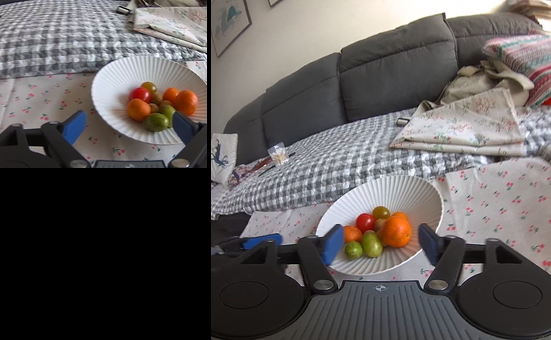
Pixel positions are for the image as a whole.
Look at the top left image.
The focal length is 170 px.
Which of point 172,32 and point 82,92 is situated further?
point 172,32

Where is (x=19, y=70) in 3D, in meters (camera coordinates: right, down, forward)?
(-0.189, -0.027, 0.356)

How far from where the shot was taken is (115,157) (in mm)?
231

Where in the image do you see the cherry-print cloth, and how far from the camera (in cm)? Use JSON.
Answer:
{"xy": [15, 102], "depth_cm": 31.1}

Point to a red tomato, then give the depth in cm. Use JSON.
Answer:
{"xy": [140, 94], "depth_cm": 28.4}

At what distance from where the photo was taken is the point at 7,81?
35.0 cm

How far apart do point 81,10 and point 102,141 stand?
0.48 meters

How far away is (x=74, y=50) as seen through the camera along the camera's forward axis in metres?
0.38

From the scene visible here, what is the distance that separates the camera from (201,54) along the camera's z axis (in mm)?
392

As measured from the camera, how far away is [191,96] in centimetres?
24.3

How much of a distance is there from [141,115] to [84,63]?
18.3cm

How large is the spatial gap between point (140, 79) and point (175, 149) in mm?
158

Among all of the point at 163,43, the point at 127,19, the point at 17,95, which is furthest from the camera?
the point at 127,19

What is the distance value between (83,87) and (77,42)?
0.11 meters

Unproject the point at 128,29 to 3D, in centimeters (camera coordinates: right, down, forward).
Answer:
(6.6, -14.5, 44.1)

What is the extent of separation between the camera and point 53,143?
79 millimetres

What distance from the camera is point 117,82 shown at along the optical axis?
0.32m

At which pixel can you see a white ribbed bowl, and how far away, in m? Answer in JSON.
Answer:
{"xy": [122, 74], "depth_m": 0.338}

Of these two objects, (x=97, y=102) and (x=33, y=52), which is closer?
(x=97, y=102)

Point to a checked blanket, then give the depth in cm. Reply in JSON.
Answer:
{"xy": [50, 37], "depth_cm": 38.7}

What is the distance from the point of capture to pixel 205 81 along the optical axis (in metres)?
0.36
